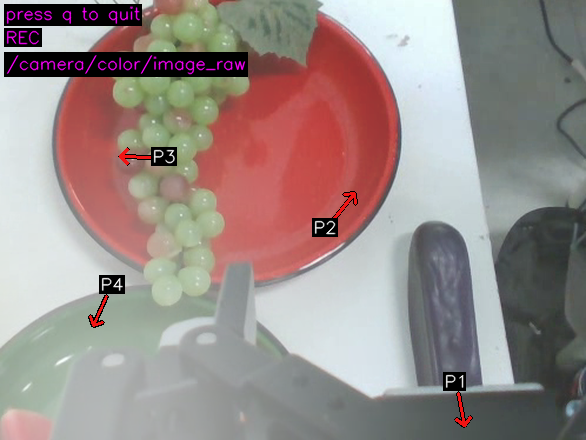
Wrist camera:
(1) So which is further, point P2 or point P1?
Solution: point P2
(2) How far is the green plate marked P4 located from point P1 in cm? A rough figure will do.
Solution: 37
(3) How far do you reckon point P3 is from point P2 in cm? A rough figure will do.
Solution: 16
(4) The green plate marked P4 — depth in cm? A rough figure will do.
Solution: 45
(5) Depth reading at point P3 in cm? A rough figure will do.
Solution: 47
